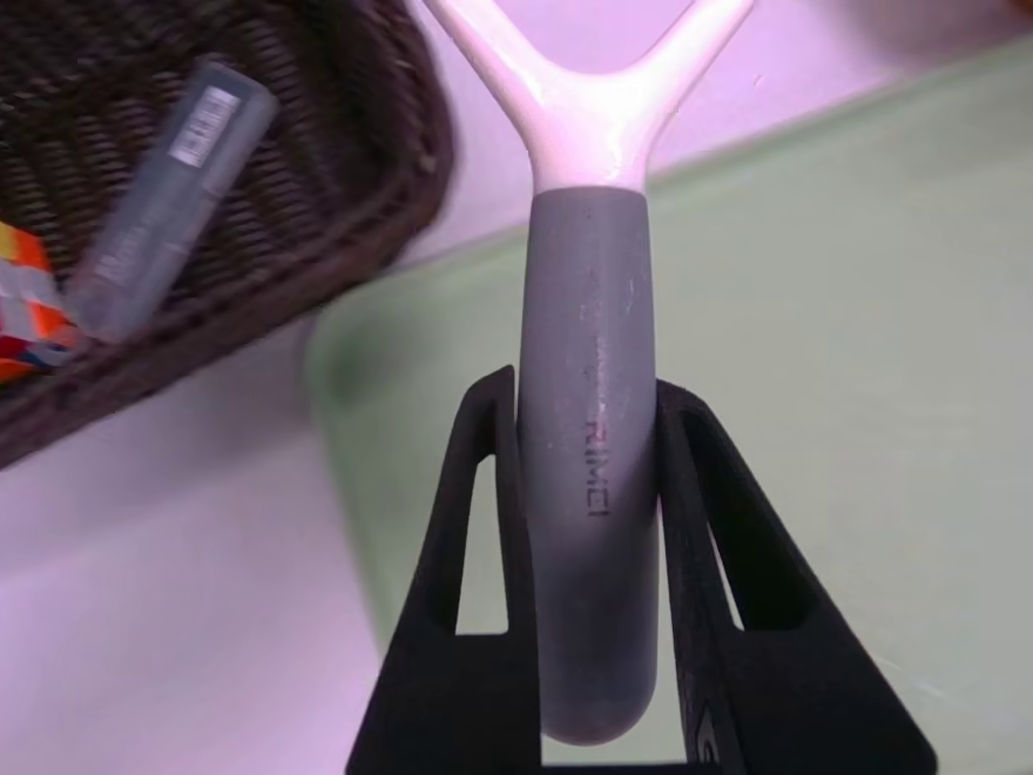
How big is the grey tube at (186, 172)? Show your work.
Actual size: about 12.7 cm
Edges: (87, 336), (244, 77)
Size in the image = sqrt((244 - 87)^2 + (336 - 77)^2) = 303 px
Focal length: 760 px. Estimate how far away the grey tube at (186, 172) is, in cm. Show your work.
Distance from the camera = focal length * actual size / size in the image = 760 * 12.7 / 303 = 31.9 cm
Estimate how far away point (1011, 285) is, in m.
0.292
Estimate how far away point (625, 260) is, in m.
0.103
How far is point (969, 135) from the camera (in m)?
0.302
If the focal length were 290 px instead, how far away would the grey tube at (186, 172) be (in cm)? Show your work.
Distance from the camera = focal length * actual size / size in the image = 290 * 12.7 / 303 = 12.2 cm
